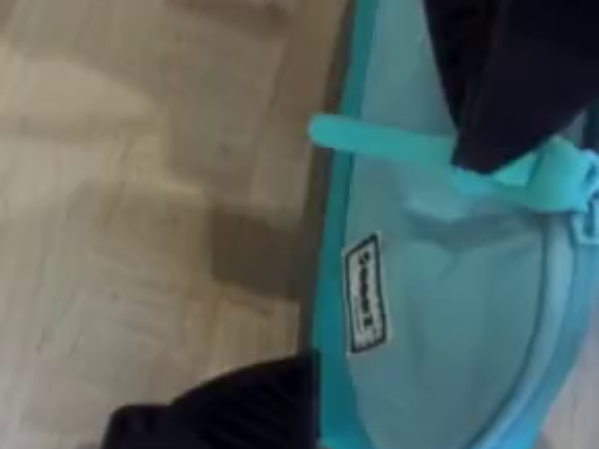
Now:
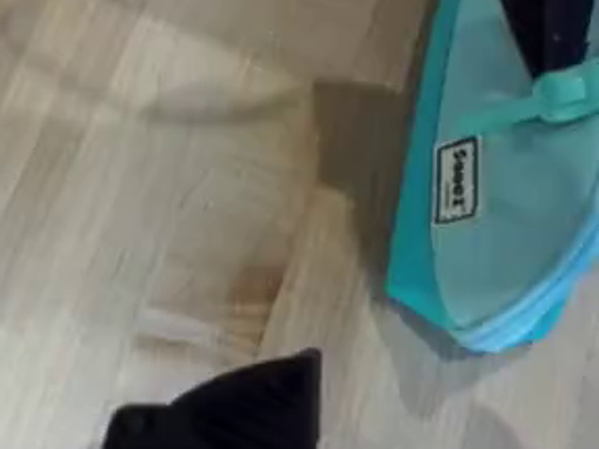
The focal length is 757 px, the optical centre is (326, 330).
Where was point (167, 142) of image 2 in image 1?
[18, 262]
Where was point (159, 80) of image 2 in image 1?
[4, 180]
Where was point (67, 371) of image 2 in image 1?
out of view
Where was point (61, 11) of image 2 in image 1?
out of view
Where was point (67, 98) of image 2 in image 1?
out of view
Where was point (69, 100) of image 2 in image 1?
out of view
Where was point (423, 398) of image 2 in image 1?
out of view
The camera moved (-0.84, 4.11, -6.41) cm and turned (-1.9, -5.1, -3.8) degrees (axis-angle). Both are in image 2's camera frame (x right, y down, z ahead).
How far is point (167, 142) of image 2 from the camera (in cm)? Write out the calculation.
Same point in image 1: (18, 262)
Lens distortion: small
Without the rotation = (18, 262) rotated by (1.9, 5.1, 3.8) degrees = (99, 222)
Parallax in y = 222 - 142 = 80 px
Pixels from centre = 222 - 330 = -108 px
Depth = (focal length · move down - pixels from centre · move ahead) / parallax = (757 · 4.11 - (-108) · (-6.41)) / 80 = (3111.27 - 692.28) / 80 = 2418.99 / 80 = 30.2 cm
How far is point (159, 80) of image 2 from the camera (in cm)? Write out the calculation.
Same point in image 1: (4, 180)
Lens distortion: small
Without the rotation = (4, 180) rotated by (1.9, 5.1, 3.8) degrees = (90, 141)
Parallax in x = 90 - 159 = -69 px
Pixels from centre = 90 - 326 = -236 px
Depth = (focal length · move right - pixels from centre · move ahead) / parallax = (757 · (-0.84) - (-236) · (-6.41)) / (-69) = (-635.88 - 1512.76) / (-69) = -2148.64 / (-69) = 31.1 cm
